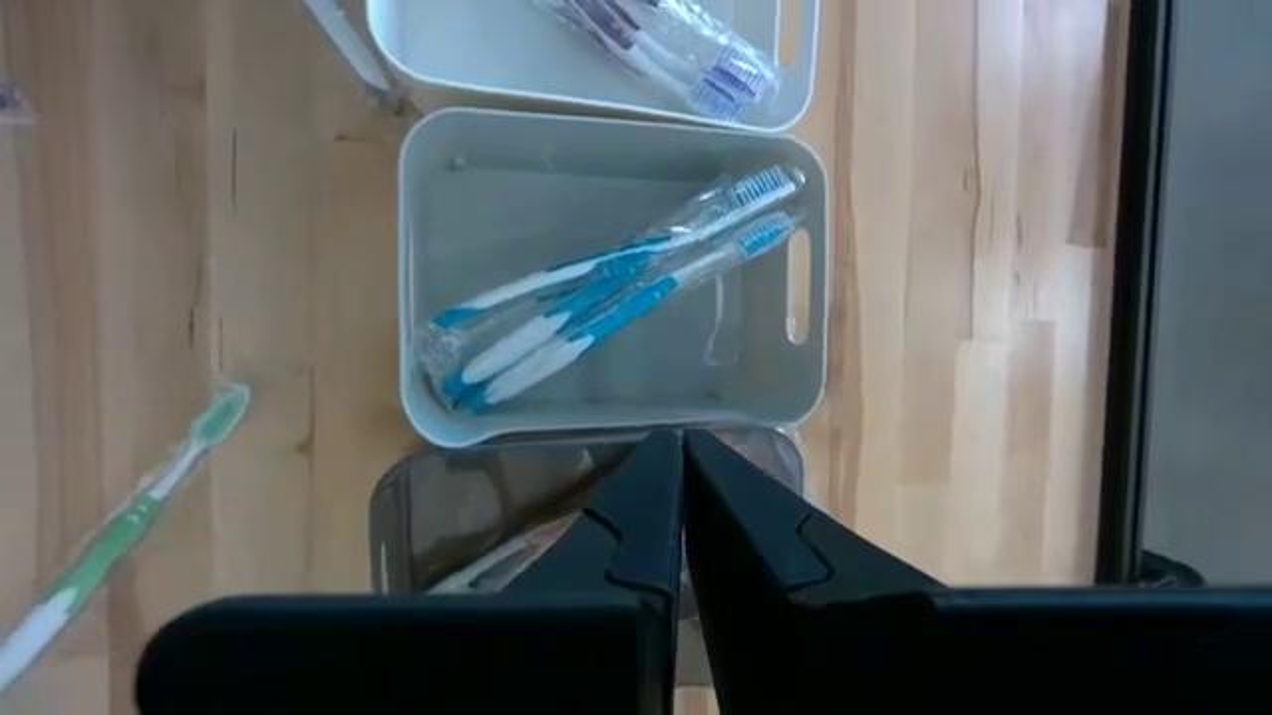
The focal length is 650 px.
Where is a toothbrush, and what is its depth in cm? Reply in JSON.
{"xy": [770, 229], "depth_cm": 31.3}
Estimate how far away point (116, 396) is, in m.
0.298
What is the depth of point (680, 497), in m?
0.082
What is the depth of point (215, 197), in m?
0.305
